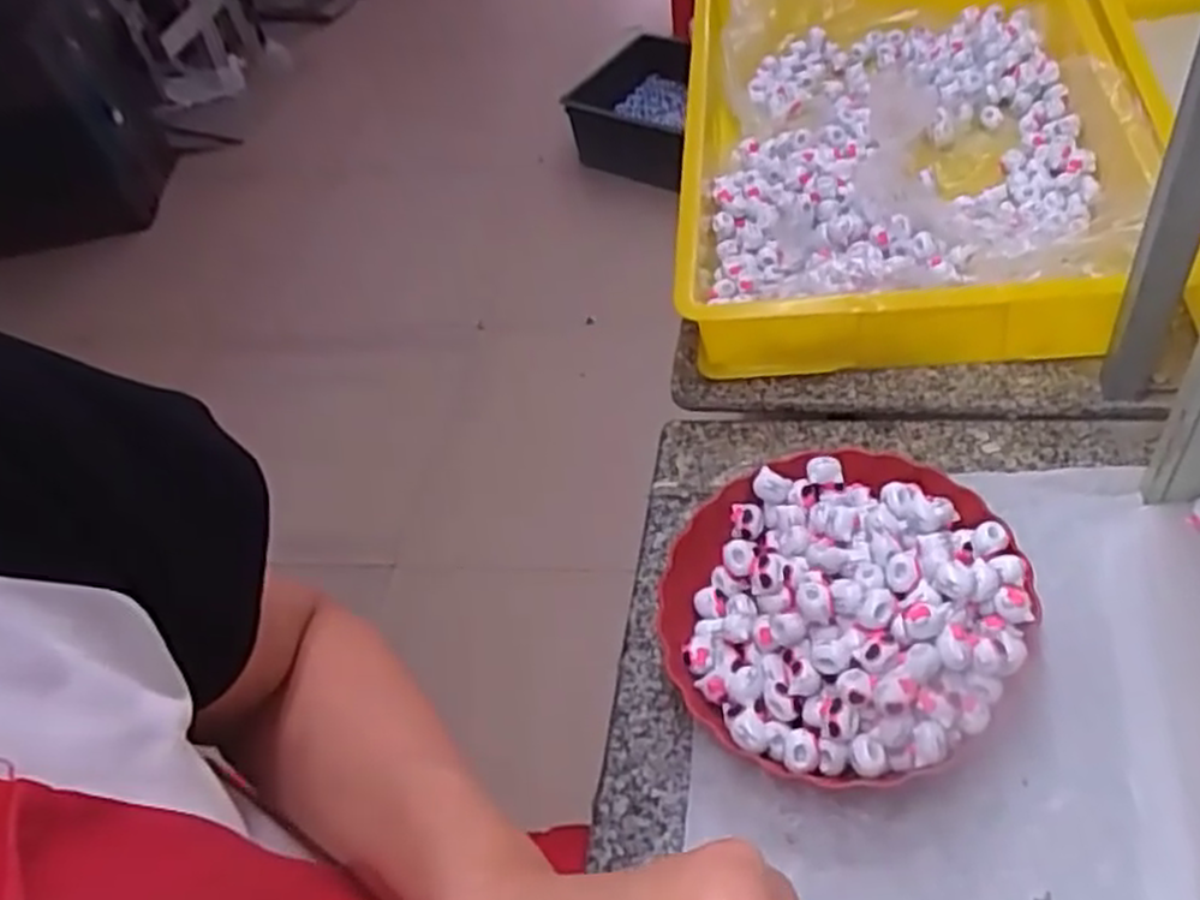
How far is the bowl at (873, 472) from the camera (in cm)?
60.8
